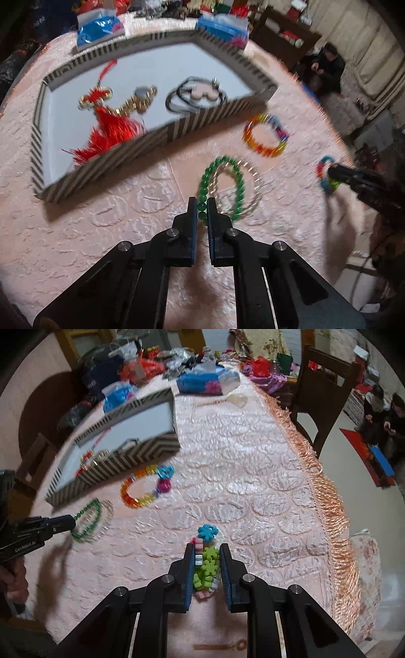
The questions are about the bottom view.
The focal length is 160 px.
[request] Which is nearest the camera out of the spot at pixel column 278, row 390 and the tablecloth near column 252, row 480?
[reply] The tablecloth near column 252, row 480.
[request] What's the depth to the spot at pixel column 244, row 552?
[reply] About 0.131 m.
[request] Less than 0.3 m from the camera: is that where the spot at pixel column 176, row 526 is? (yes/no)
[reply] Yes.
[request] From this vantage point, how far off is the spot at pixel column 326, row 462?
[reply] About 0.936 m.
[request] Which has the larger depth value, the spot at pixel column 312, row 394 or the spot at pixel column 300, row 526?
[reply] The spot at pixel column 312, row 394.
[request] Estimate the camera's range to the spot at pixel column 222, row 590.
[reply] About 0.119 m.
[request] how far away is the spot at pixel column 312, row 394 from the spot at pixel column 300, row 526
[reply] About 0.761 m.
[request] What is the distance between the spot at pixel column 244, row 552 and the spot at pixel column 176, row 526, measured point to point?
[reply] About 0.072 m.
